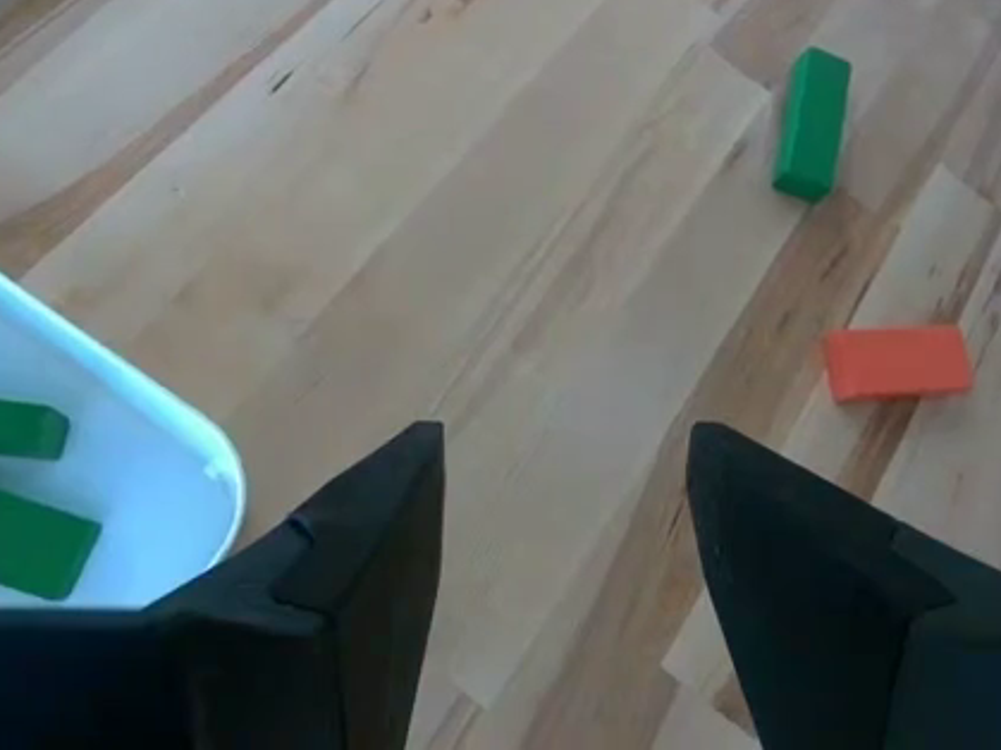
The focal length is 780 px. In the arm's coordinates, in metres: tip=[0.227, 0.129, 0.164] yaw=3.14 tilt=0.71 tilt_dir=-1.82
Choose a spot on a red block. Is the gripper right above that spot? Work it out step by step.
Red block: at (889, 364)
Spot straight below the gripper: (433, 545)
Offset right in the image ≈ 0.190 m
Offset up in the image ≈ 0.075 m
Image right, in the arm's axes = (cos(yaw), sin(yaw)) = (cos(3.14), sin(3.14)) = (-1.000, 0.002)
Image up, in the arm's axes = (-sin(yaw), cos(yaw)) = (-0.002, -1.000)
Move = offset right * image right + offset up * image up = 0.190 * (-1.000, 0.002) + 0.075 * (-0.002, -1.000) = (-0.190, -0.075) m
Target = tip + move = (0.227, 0.129) + (-0.190, -0.075) = (0.037, 0.054) m
Length of the move = sqrt((-0.190)^2 + (-0.075)^2) = 0.204 m
Lined up (within 0.02 m)? 0.204 >= 0.02, so no
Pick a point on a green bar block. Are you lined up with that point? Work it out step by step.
Green bar block: at (820, 72)
Spot straight below the gripper: (433, 545)
Offset right in the image ≈ 0.177 m
Offset up in the image ≈ 0.219 m
Image right, in the arm's axes = (cos(yaw), sin(yaw)) = (cos(3.14), sin(3.14)) = (-1.000, 0.002)
Image up, in the arm's axes = (-sin(yaw), cos(yaw)) = (-0.002, -1.000)
Move = offset right * image right + offset up * image up = 0.177 * (-1.000, 0.002) + 0.219 * (-0.002, -1.000) = (-0.177, -0.219) m
Target = tip + move = (0.227, 0.129) + (-0.177, -0.219) = (0.050, -0.090) m
Length of the move = sqrt((-0.177)^2 + (-0.219)^2) = 0.282 m
Lined up (within 0.02 m)? 0.282 >= 0.02, so no
